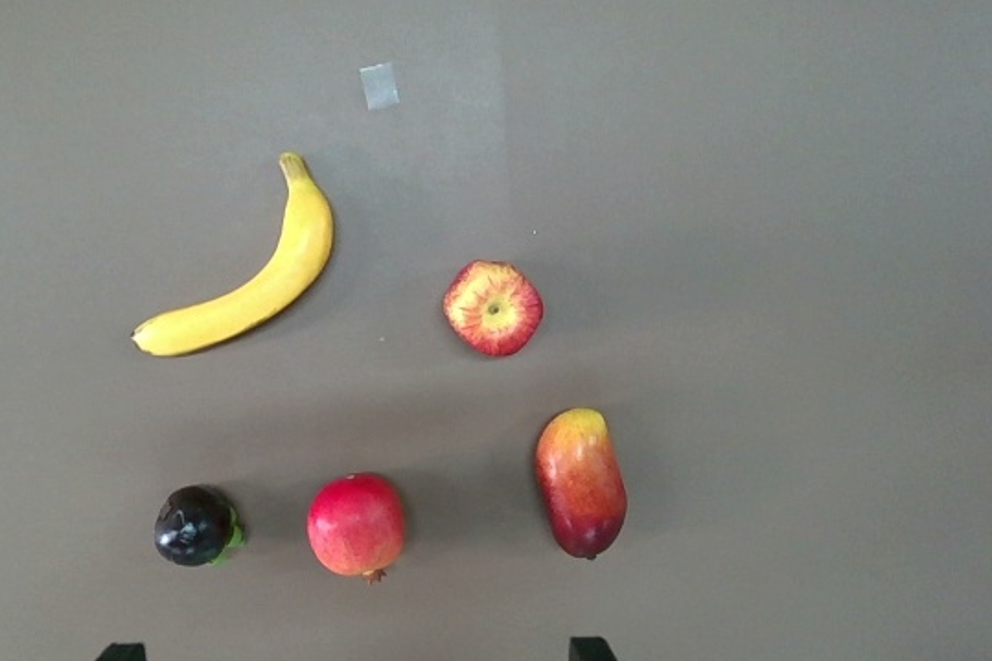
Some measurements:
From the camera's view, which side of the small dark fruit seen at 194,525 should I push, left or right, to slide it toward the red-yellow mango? left
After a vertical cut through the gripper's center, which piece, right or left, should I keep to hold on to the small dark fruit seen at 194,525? left
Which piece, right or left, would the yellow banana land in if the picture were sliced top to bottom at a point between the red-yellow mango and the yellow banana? left
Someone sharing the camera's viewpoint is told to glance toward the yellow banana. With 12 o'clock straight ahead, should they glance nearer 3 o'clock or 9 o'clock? 9 o'clock
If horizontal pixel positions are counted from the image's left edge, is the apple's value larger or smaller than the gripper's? larger
